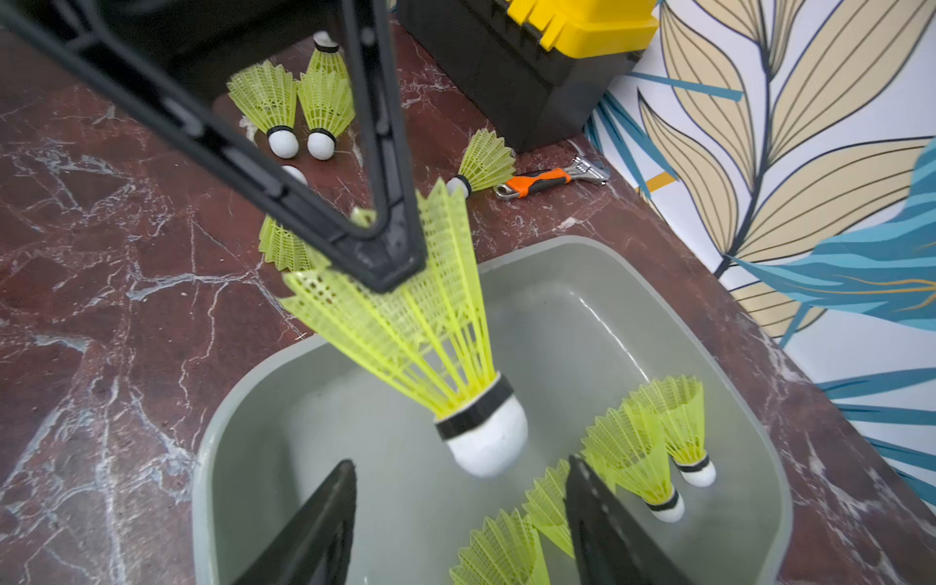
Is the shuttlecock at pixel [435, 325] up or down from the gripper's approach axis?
up
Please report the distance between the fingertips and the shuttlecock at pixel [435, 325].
42 millimeters
